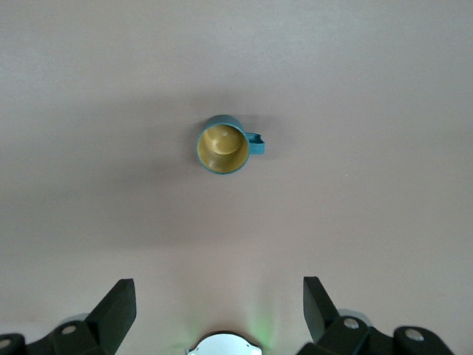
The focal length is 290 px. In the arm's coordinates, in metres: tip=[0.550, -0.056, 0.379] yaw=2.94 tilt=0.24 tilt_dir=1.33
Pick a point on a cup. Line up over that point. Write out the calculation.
Cup: at (224, 148)
Going straight down, the gripper lands at: (231, 139)
Error right in the picture ≈ -0.013 m
Error up in the picture ≈ -0.016 m
Picture right, in the arm's axes = (cos(yaw), sin(yaw)) = (cos(2.94), sin(2.94)) = (-0.980, 0.200)
Picture up, in the arm's axes = (-sin(yaw), cos(yaw)) = (-0.200, -0.980)
Move = error right × picture right + error up × picture up = -0.013 × (-0.980, 0.200) + (-0.016) × (-0.200, -0.980) = (0.016, 0.013) m
New position = tip + move = (0.550, -0.056) + (0.016, 0.013) = (0.566, -0.043) m
Length of the move = √(0.016² + 0.013²) = 0.021 m
Lined up before the move (within 0.02 m)? 0.021 ≥ 0.02, so no
